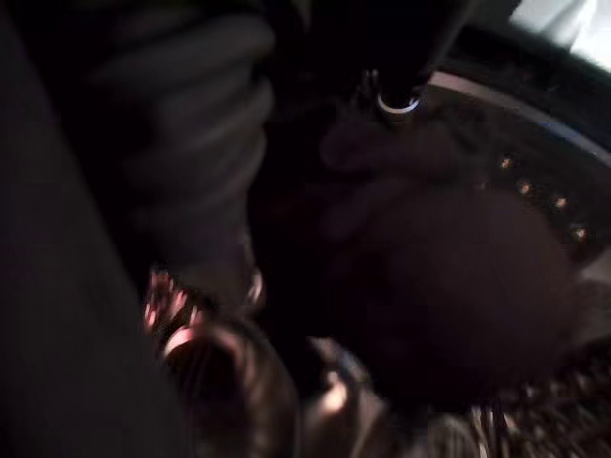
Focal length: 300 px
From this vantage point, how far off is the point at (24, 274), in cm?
7.2 centimetres
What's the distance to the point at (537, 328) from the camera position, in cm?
12.5 centimetres
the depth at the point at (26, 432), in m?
0.067 metres
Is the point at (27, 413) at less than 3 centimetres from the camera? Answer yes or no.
no
